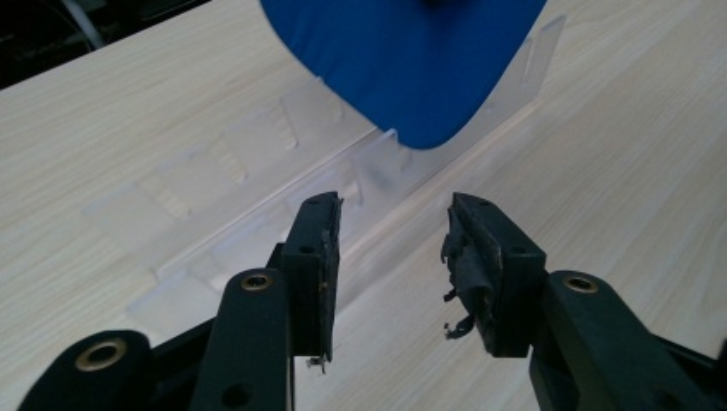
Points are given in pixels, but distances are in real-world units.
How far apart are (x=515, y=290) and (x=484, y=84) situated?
4.21 inches

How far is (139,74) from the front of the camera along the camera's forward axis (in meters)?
0.359

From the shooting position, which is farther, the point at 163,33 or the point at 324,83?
the point at 163,33

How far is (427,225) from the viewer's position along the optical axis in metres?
0.237

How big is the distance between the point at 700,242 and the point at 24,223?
0.438 m

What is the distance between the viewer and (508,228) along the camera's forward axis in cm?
8.6

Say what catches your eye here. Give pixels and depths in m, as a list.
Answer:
- rack [258, 180]: 0.235 m

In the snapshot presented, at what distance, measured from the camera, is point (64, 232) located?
0.255 metres

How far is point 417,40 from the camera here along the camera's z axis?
6.29 inches

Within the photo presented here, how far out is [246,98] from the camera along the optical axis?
324 millimetres

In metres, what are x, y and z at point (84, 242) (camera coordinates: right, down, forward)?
(-0.188, 0.025, 0.249)

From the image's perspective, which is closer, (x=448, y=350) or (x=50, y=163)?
(x=448, y=350)

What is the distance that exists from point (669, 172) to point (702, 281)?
8.0 cm

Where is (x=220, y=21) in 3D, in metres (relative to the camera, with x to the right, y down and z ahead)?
(-0.158, -0.204, 0.408)

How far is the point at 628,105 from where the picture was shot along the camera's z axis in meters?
0.283

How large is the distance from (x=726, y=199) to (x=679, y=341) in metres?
0.107

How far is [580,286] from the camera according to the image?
0.232 feet

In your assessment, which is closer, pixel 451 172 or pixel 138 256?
pixel 138 256
